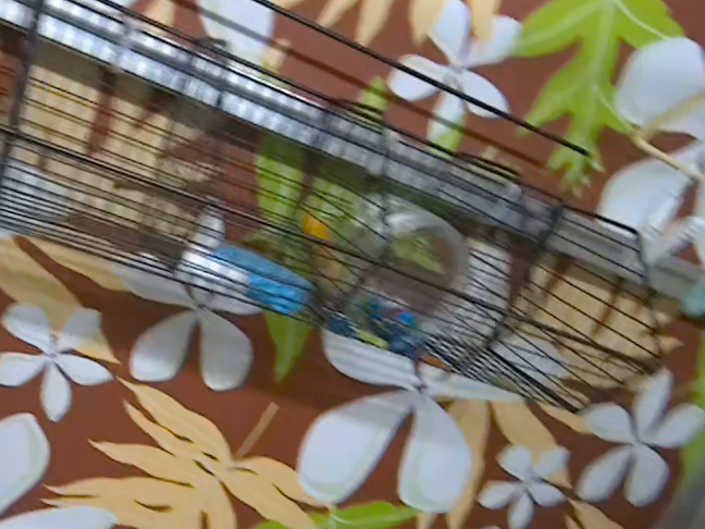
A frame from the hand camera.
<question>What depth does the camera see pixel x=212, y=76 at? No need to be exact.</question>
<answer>51 cm</answer>
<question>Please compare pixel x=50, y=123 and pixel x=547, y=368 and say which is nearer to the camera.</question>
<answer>Pixel x=50, y=123</answer>
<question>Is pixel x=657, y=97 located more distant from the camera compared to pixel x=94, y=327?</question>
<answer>Yes</answer>
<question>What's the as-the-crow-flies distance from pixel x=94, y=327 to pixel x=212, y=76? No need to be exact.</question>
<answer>20 cm</answer>
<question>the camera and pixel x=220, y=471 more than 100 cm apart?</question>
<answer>No</answer>
